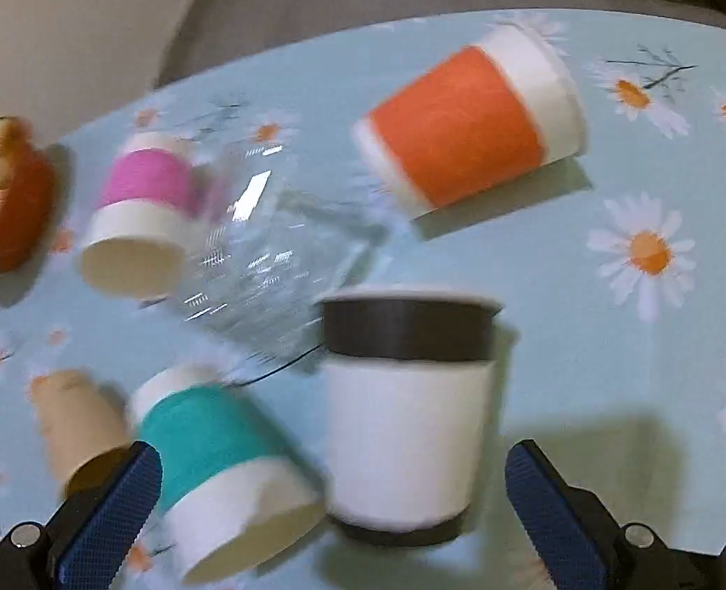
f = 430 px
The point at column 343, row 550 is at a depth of 18.7 centimeters.
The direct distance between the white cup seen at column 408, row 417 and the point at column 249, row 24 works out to 121.6 centimeters.
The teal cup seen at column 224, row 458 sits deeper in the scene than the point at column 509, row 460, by 5.0 centimeters.
